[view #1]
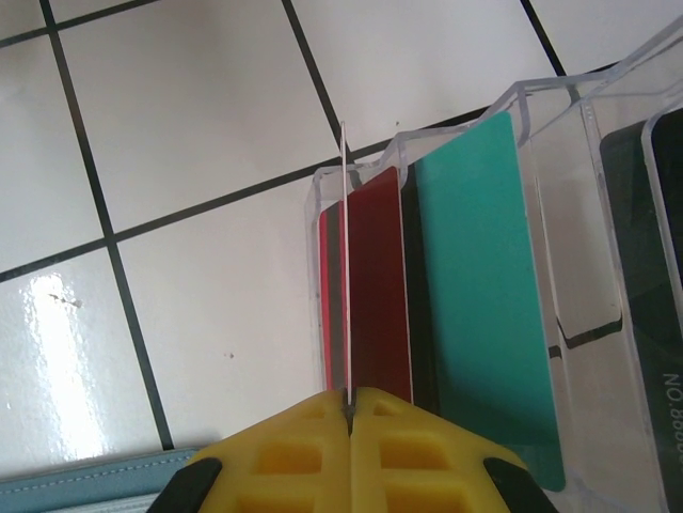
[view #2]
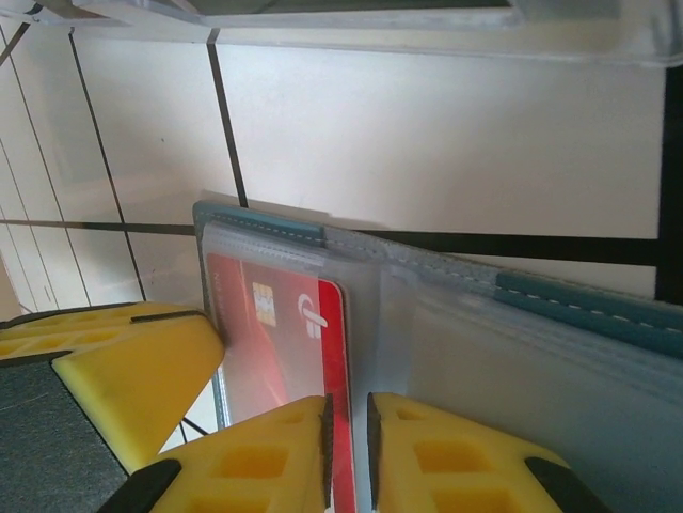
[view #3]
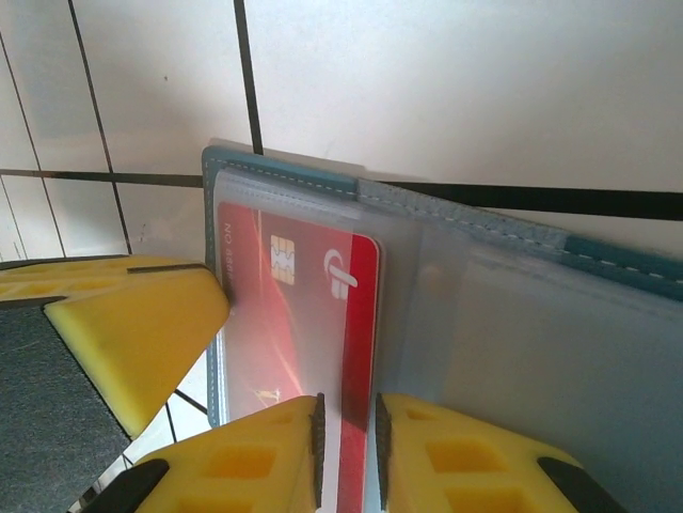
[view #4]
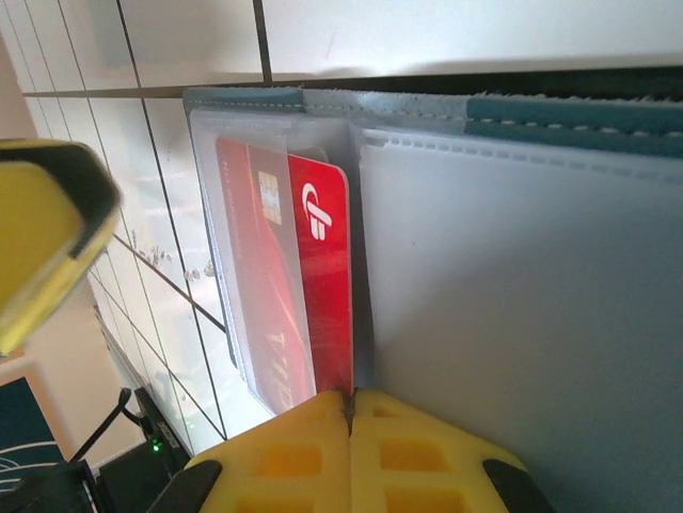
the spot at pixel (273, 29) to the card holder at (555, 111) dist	3 inches.
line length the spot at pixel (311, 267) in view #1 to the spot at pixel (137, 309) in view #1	3 inches.
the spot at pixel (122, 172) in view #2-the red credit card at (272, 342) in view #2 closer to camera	The red credit card at (272, 342) in view #2.
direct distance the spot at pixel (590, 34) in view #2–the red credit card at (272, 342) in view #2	4 inches.
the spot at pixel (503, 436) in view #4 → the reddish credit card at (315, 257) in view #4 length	2 inches.
